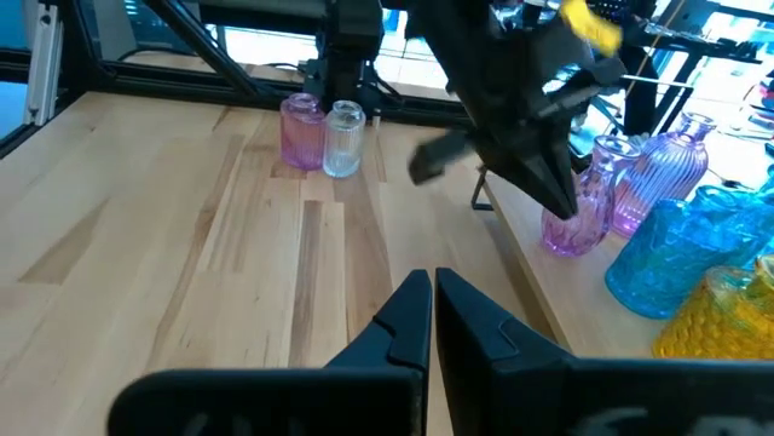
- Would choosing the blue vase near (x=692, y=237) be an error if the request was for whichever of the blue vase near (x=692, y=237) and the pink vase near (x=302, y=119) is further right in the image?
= no
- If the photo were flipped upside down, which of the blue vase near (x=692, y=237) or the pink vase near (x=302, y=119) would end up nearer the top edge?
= the blue vase
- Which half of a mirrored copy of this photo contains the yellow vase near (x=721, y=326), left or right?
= left
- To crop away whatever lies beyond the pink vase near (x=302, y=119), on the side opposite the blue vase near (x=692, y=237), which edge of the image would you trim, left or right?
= left
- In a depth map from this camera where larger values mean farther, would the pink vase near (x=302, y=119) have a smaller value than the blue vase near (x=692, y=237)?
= no
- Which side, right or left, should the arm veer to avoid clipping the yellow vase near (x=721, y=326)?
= left
